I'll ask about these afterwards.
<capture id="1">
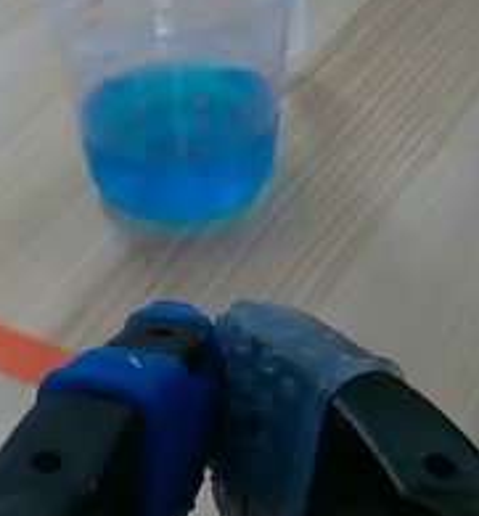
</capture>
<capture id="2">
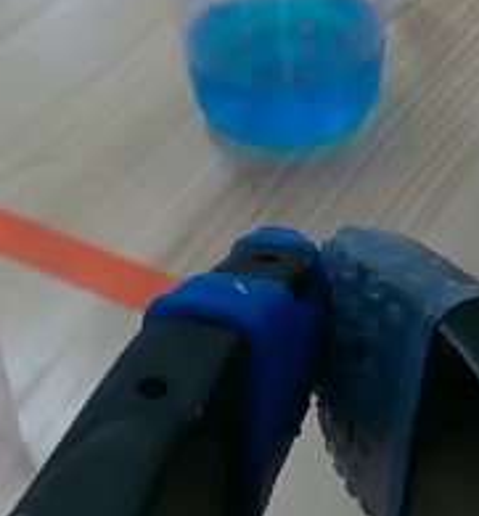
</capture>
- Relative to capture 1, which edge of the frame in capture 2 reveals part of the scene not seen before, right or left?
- Left
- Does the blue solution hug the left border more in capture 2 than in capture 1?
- No
